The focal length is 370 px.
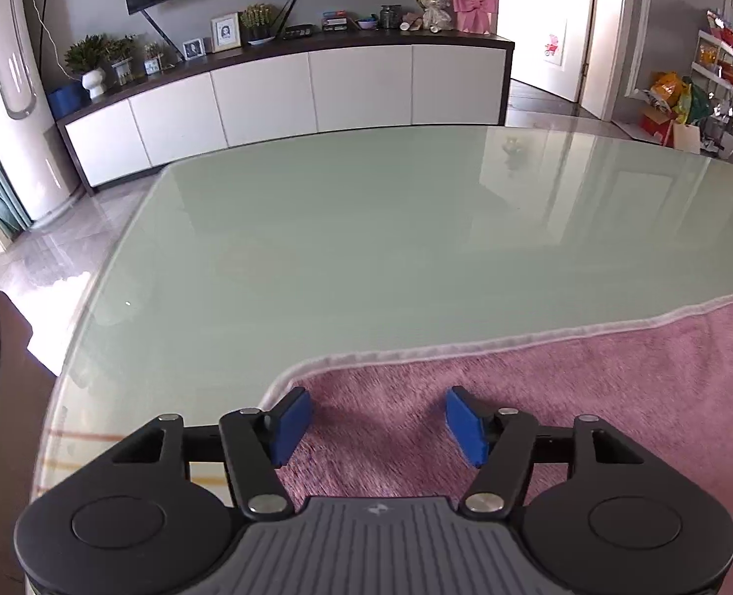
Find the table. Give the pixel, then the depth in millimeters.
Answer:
(374, 239), 252 millimeters

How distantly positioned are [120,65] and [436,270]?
5.856 feet

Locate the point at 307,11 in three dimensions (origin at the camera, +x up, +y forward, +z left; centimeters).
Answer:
(120.6, 120.8, 25.8)

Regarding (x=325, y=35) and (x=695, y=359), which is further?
(x=325, y=35)

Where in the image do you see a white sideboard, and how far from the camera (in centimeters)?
(300,91), 120.8 centimeters

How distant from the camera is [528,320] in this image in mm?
199

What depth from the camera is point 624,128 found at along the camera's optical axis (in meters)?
1.589

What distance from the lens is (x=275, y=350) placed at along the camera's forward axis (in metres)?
0.196

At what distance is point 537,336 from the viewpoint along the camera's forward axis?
0.597 feet

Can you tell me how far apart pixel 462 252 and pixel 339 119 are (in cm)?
127.1

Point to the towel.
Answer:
(597, 408)

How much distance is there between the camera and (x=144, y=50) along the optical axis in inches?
45.62

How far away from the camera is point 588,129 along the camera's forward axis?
1593 mm

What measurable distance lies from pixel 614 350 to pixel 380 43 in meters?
1.329

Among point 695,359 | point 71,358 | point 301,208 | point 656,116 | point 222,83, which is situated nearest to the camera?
point 695,359

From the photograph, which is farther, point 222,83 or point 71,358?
point 222,83

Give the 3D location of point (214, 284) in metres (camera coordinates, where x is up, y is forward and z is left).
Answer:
(0.009, 0.232, 0.101)

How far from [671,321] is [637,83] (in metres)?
2.274

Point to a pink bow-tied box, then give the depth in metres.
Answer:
(473,0), 1.091 metres

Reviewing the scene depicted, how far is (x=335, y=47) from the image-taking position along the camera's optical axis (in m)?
1.100

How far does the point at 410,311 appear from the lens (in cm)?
20.9
